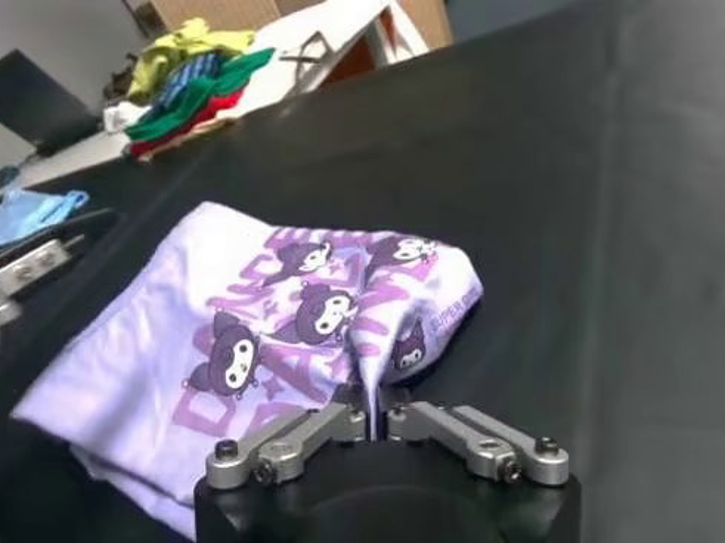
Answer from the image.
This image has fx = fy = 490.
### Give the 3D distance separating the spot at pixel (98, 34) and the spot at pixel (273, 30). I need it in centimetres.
roughly 307.9 centimetres

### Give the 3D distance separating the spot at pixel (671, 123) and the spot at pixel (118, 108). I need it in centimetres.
roughly 120.3 centimetres

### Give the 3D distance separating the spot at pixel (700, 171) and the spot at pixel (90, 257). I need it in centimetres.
roughly 63.6 centimetres

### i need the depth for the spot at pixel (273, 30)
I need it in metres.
roughly 1.180 metres

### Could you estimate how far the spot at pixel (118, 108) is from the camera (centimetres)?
roughly 116.4 centimetres

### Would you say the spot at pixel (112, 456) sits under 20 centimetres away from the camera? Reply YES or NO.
NO

